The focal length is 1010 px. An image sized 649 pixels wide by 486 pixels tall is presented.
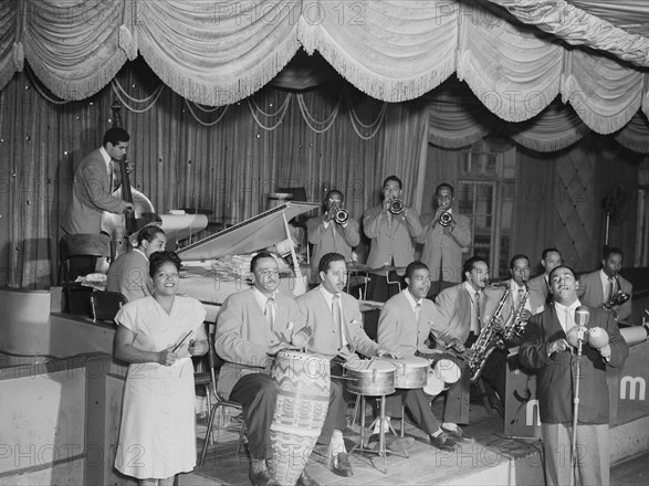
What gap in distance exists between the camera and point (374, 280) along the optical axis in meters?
9.95

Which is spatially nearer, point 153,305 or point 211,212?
point 153,305

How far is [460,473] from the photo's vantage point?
6.58m

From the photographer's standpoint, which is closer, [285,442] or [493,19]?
[285,442]

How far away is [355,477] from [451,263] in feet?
14.0

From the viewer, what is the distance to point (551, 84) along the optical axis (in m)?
8.23

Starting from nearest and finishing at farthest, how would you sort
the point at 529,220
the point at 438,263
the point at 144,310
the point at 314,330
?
the point at 144,310
the point at 314,330
the point at 438,263
the point at 529,220

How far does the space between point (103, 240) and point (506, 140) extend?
7227 millimetres

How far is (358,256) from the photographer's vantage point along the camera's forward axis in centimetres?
1180

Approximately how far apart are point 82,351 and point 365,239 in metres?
5.18

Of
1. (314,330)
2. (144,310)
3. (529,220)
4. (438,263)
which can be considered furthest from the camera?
(529,220)

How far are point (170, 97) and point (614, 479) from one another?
226 inches

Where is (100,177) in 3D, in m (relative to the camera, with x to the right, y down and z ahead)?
(-1.88, -0.55, 8.43)

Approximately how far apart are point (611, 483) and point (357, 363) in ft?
8.64

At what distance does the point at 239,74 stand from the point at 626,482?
424 centimetres

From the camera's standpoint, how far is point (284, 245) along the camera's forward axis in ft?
29.9

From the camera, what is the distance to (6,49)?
26.5 ft

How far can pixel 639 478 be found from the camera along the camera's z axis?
779cm

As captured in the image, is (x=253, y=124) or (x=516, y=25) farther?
(x=253, y=124)

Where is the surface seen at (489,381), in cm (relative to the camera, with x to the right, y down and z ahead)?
(134, 113, 821)

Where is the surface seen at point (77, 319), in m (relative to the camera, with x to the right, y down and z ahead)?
(-1.79, 0.56, 7.29)

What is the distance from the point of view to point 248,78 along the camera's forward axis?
6.61 meters

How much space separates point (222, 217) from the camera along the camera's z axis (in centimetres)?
1097
